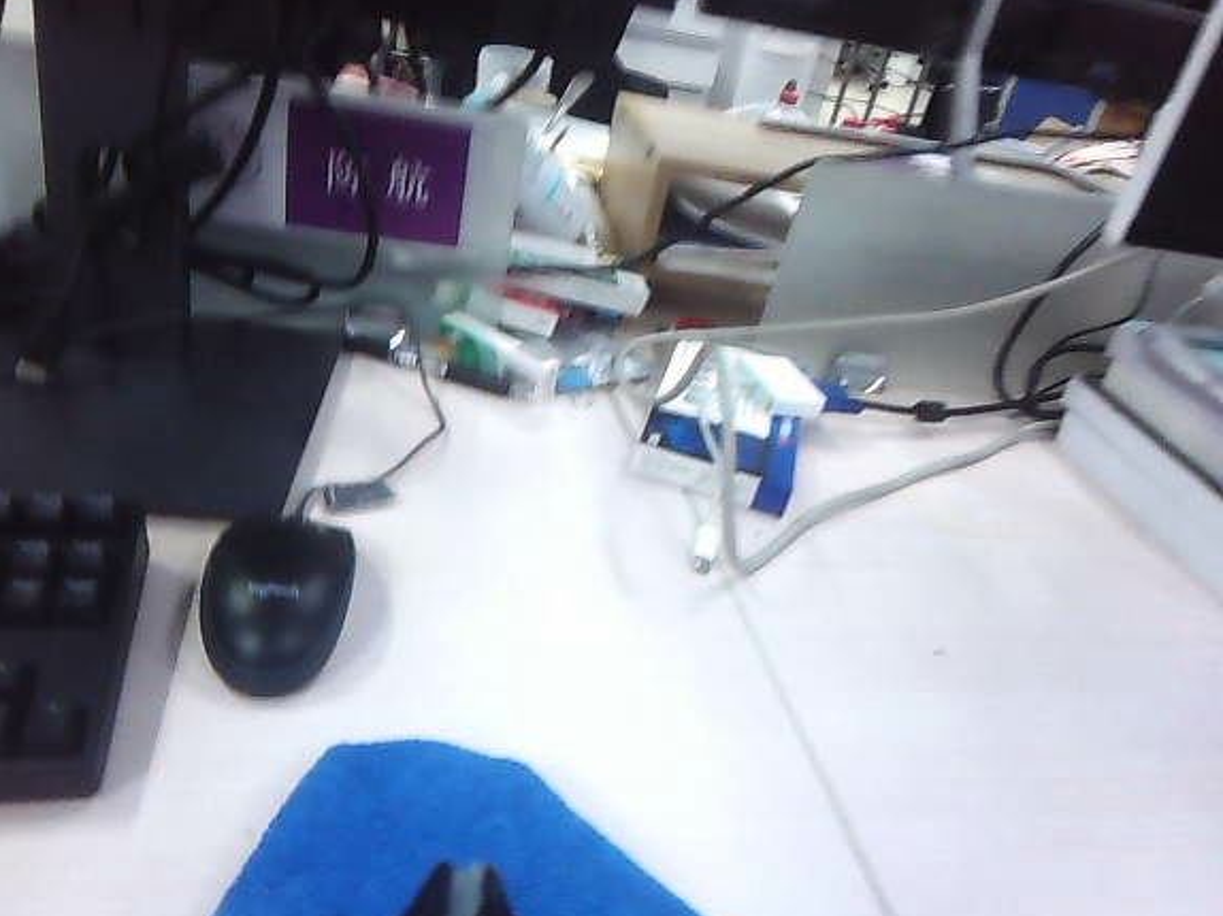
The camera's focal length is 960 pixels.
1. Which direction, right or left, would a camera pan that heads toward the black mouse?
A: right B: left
B: left
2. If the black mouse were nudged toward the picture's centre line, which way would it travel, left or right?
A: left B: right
B: right
